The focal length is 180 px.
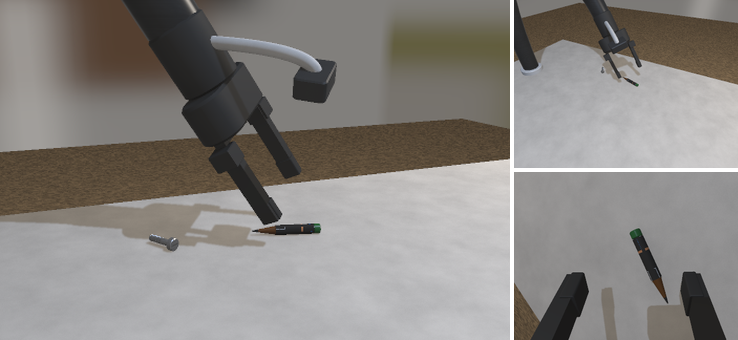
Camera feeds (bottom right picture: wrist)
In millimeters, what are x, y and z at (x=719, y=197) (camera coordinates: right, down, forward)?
(88, -55, 155)

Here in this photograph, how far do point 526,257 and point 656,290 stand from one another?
0.660 feet

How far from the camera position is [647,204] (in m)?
0.187

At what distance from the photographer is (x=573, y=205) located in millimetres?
230

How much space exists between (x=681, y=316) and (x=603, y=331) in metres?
0.106

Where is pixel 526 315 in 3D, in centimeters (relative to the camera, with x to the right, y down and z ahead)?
(-82.5, 49.7, 163.9)

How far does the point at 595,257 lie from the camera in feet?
0.746

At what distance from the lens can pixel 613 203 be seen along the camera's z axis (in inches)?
8.06

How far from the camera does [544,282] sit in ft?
0.894

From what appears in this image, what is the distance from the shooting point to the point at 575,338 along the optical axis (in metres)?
0.263

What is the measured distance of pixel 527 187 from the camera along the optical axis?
258 mm

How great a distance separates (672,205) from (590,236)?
107 mm

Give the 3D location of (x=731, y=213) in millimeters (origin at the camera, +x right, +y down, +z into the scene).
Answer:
(98, -40, 153)

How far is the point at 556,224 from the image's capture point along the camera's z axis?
0.246m

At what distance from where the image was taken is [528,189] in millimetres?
258
